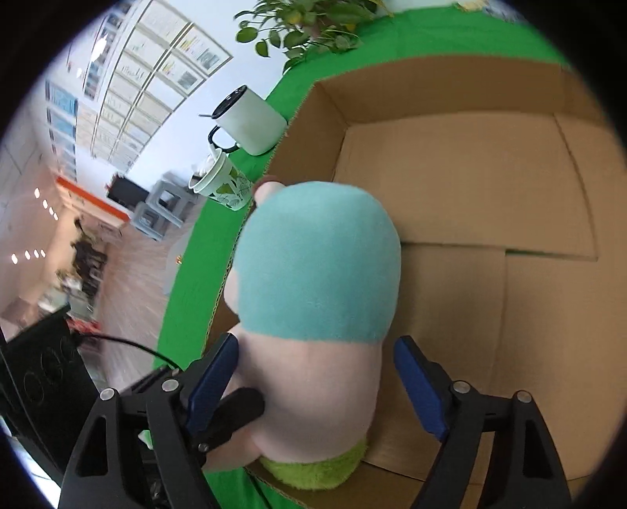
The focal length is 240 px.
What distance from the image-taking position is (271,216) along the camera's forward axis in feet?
0.360

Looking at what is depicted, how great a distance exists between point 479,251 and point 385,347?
0.093 meters

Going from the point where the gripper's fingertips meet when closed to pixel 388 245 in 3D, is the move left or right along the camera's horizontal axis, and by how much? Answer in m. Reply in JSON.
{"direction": "right", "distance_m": 0.035}

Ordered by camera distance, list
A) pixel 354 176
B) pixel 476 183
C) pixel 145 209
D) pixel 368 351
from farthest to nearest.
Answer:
pixel 145 209 > pixel 354 176 > pixel 476 183 > pixel 368 351

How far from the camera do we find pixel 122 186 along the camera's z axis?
187.6 centimetres

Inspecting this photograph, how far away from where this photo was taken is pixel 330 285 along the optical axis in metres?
0.098

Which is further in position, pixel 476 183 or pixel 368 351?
pixel 476 183

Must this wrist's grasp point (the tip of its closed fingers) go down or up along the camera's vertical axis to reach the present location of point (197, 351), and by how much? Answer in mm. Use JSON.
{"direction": "down", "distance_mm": 66}

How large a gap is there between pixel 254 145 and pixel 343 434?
0.366 meters

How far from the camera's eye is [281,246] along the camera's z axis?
10.2 centimetres

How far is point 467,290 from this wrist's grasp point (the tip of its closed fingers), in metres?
0.101

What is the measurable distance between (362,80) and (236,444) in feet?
0.990

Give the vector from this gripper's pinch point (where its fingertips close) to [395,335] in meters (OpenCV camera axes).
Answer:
(0.053, 0.008, 0.021)

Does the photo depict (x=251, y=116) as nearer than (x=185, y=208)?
Yes

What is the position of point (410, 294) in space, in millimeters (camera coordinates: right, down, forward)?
(66, 17, 154)

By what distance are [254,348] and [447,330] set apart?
116 millimetres

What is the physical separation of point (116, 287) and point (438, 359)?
13.655 ft

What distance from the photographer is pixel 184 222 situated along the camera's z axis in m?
1.919

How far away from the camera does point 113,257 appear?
3.639 meters

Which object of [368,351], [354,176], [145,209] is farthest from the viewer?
[145,209]

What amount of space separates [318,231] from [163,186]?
2286 mm

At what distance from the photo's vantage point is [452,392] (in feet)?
0.214

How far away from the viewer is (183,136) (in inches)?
50.26

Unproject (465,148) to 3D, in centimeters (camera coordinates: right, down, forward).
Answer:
(13.3, -10.7, 16.2)

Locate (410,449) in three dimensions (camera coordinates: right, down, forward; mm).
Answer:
(61, 114, 112)

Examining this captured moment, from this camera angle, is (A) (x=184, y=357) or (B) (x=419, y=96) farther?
(A) (x=184, y=357)

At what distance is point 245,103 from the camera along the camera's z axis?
26.6 centimetres
